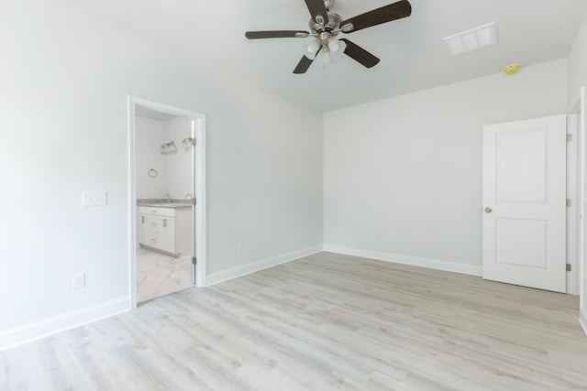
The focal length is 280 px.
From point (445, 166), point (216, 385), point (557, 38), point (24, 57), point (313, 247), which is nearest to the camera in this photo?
point (216, 385)

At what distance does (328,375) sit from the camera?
177cm

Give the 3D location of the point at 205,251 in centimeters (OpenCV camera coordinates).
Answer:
(-109, 69, 344)

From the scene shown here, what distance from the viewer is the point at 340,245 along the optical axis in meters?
5.25

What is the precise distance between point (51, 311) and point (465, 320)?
356 cm

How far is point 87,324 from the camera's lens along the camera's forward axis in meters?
2.44

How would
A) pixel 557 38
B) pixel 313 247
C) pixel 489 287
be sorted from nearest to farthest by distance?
1. pixel 557 38
2. pixel 489 287
3. pixel 313 247

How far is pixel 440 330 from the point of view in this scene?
2338 millimetres

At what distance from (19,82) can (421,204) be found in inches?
188

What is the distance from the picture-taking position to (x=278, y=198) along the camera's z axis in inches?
178

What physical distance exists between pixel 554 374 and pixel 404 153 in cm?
329

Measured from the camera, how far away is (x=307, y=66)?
266cm

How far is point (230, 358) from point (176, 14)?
285 cm

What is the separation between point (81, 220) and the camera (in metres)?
2.44

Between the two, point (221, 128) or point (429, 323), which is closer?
point (429, 323)

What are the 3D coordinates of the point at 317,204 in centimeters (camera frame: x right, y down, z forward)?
(47, 18, 537)

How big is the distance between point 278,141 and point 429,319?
10.4 feet

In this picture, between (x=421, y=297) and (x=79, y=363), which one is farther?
(x=421, y=297)

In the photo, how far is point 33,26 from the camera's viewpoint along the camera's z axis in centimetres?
219

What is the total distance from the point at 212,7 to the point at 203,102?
1.22 metres

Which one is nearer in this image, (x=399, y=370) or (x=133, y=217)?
(x=399, y=370)

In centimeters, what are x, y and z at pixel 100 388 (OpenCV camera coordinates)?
(-115, 115, 165)

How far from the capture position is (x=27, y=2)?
2.16 metres
